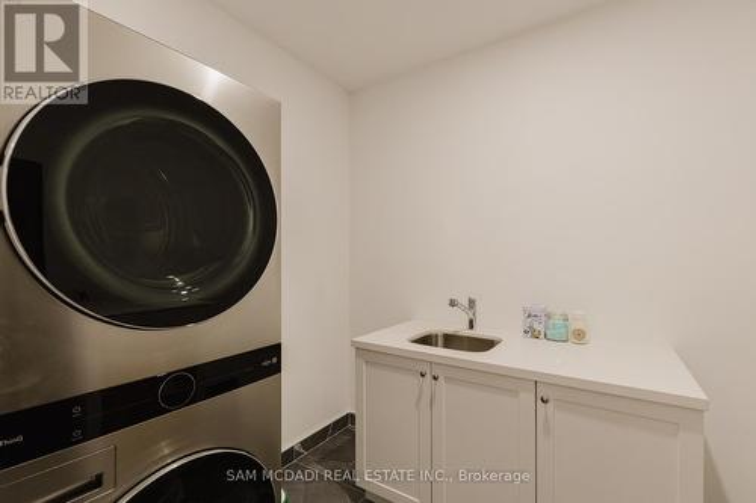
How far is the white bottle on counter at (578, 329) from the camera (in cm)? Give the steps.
Edge pixels: (578, 310), (579, 344)
Actual size ≈ 16.0 cm
Size in the image = sqrt((579 - 578)^2 + (344 - 310)^2) = 34 px
Focal length ≈ 350 px
Distance from the camera = focal length * actual size / size in the image = 350 * 16.0 / 34 = 164.7 cm
